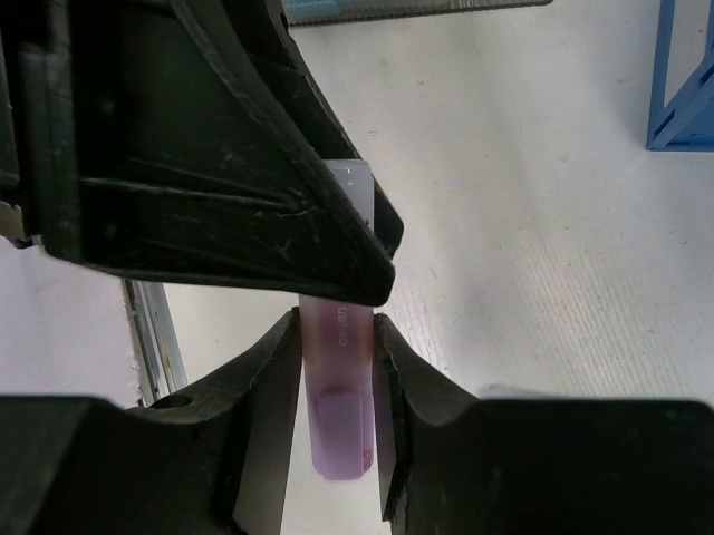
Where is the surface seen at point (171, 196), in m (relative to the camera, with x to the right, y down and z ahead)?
(-0.045, -0.019, 0.106)

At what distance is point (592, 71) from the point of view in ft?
0.829

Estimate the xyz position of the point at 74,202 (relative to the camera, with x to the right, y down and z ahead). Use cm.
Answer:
(-6.3, -1.6, 9.6)

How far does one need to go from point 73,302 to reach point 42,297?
0.135 feet

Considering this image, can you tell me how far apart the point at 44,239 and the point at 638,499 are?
0.395 feet

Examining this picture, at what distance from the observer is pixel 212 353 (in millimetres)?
333

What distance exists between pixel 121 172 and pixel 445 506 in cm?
9.8

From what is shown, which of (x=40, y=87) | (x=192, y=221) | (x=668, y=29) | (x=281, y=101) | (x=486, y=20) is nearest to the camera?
(x=40, y=87)

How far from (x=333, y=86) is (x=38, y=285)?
331 mm

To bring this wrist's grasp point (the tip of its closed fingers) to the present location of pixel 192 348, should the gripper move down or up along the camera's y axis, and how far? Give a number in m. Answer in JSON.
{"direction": "down", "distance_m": 0.041}

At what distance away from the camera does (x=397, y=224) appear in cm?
15.0

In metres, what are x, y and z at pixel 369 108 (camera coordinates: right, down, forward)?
(0.009, -0.114, 0.300)

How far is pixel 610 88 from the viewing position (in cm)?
24.9

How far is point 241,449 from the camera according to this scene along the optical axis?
2.82 inches

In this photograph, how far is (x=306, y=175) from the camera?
0.339 feet

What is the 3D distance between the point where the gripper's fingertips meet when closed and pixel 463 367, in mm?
146

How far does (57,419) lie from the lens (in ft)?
0.110

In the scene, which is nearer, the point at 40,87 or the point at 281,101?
the point at 40,87

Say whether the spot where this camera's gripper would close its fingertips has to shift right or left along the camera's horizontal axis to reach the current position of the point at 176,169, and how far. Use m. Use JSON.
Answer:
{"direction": "left", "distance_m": 0.037}

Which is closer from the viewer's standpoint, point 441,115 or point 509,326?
point 509,326

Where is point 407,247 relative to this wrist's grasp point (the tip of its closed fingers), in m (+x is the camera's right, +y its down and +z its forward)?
(0.039, -0.034, 0.136)

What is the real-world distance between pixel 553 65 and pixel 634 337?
16.6 centimetres

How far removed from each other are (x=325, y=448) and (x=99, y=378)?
0.297 metres

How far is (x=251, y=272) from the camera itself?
11.6 centimetres

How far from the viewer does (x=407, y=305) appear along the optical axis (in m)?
0.284

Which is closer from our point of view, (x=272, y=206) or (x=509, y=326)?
(x=272, y=206)

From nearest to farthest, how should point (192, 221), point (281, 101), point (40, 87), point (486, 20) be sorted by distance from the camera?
point (40, 87) < point (192, 221) < point (281, 101) < point (486, 20)
